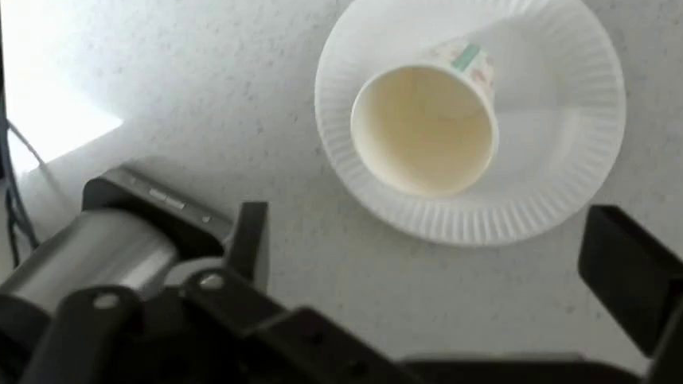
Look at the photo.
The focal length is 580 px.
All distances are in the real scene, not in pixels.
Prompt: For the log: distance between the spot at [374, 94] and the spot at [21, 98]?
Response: approximately 46.3 centimeters

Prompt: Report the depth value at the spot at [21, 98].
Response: approximately 62.3 centimeters

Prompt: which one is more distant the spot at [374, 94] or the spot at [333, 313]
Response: the spot at [333, 313]

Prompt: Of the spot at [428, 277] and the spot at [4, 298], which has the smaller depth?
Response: the spot at [4, 298]

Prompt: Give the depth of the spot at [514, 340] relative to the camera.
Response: approximately 52.6 centimeters

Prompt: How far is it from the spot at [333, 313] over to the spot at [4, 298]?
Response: approximately 29.4 centimeters

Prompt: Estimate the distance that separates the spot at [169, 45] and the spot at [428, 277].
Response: approximately 32.1 centimeters

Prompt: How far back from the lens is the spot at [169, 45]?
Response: approximately 53.6 centimeters

